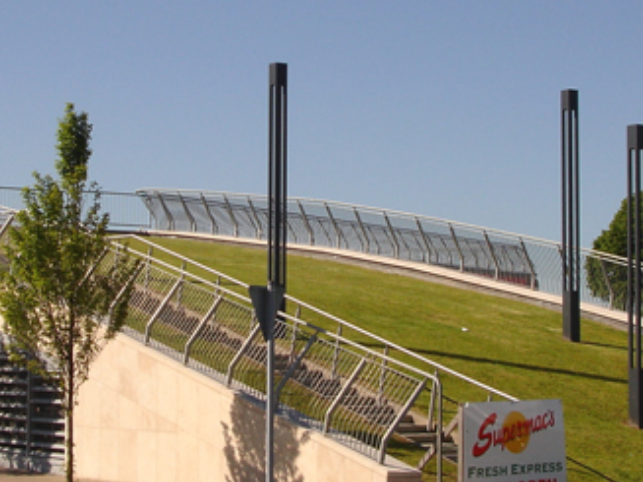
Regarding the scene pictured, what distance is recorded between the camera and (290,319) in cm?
1807

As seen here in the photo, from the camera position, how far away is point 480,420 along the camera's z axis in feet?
49.2

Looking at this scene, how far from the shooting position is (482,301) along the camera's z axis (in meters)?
28.8

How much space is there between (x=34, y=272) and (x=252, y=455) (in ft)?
13.4

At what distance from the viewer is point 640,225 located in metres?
21.0

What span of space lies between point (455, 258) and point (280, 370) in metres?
15.1

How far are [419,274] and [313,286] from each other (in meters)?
5.82

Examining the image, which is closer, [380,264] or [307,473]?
[307,473]

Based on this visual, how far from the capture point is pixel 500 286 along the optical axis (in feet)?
101

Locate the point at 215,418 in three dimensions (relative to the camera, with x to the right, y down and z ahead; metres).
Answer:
(-1.62, 2.71, 17.62)

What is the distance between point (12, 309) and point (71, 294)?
2.79 feet

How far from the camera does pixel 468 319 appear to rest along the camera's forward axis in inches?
1021

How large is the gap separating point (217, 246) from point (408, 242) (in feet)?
19.7

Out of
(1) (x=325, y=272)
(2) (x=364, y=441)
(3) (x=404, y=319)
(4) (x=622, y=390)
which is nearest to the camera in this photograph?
(2) (x=364, y=441)

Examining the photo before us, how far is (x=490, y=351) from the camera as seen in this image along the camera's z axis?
22.7m

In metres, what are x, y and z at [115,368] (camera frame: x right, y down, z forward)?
(-3.52, 2.19, 19.75)

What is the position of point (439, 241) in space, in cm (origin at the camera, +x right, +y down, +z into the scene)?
(340, 0, 3306)

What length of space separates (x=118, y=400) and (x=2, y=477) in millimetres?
2712

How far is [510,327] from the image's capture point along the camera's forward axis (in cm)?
2552

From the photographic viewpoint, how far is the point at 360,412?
1629cm

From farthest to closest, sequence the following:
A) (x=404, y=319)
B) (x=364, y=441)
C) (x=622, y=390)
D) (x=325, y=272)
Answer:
(x=325, y=272)
(x=404, y=319)
(x=622, y=390)
(x=364, y=441)

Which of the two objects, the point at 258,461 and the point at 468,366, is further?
the point at 468,366

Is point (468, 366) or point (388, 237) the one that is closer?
point (468, 366)
